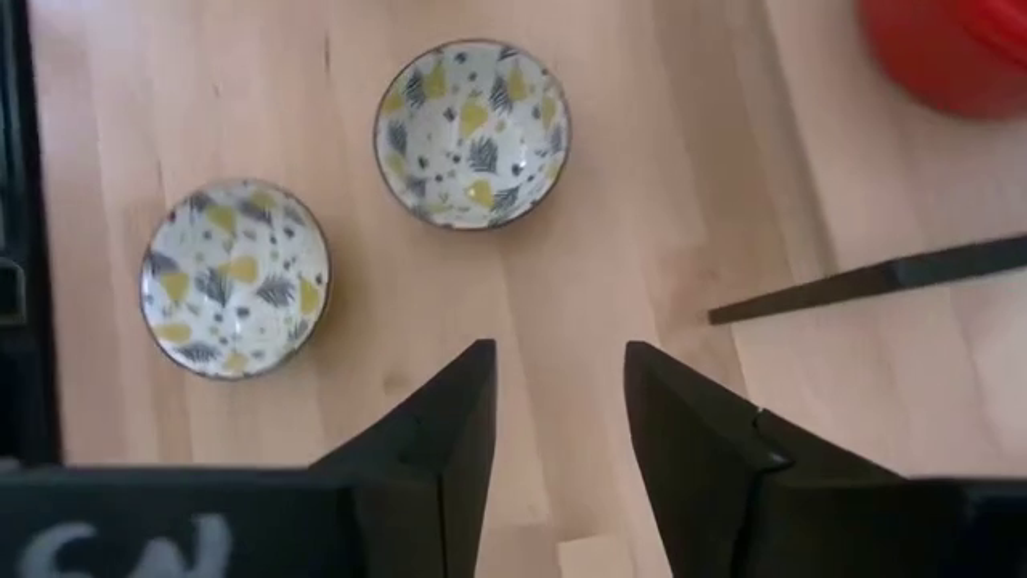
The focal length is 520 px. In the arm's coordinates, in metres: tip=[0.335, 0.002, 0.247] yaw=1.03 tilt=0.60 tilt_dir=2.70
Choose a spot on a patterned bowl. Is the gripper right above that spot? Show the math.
Patterned bowl: pixel (472, 127)
Going straight down, the gripper lands at: (549, 406)
Error right in the image ~ -0.052 m
Error up in the image ~ 0.192 m
Image right, in the arm's axes = (cos(yaw), sin(yaw)) = (cos(1.03), sin(1.03)) = (0.515, 0.857)
Image up, in the arm's axes = (-sin(yaw), cos(yaw)) = (-0.857, 0.515)
Move = error right * image right + error up * image up = -0.052 * (0.515, 0.857) + 0.192 * (-0.857, 0.515) = (-0.191, 0.054) m
Goal = tip + move = (0.335, 0.002) + (-0.191, 0.054) = (0.144, 0.056) m
Length of the move = sqrt((-0.191)**2 + 0.054**2) = 0.198 m
Lined up (within 0.02 m)? 0.198 >= 0.02, so no
